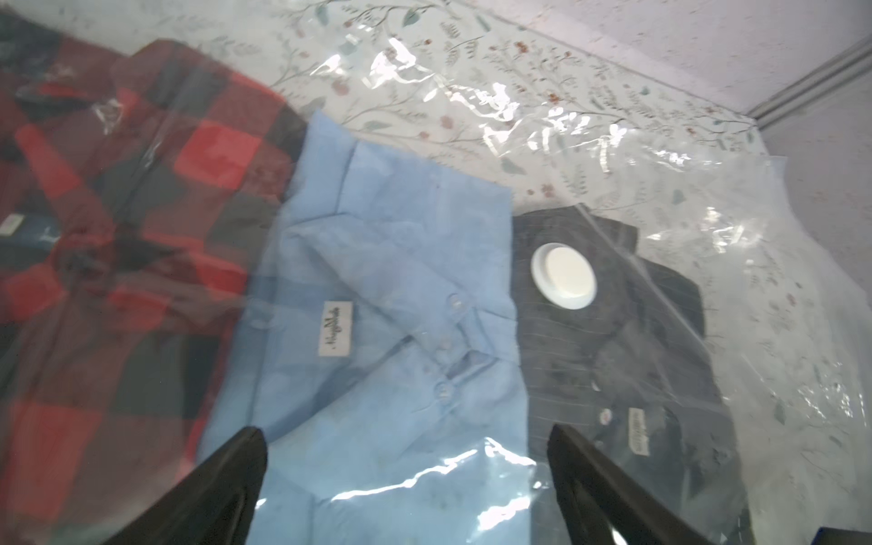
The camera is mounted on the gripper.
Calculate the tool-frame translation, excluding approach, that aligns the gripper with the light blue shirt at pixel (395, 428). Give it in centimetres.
Left: 1 cm; down: 8 cm
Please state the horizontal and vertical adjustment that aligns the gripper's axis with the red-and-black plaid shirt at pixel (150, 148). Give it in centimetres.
Left: 17 cm; up: 7 cm
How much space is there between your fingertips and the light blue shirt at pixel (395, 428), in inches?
4 in
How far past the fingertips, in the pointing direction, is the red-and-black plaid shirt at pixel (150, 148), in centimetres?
14 cm
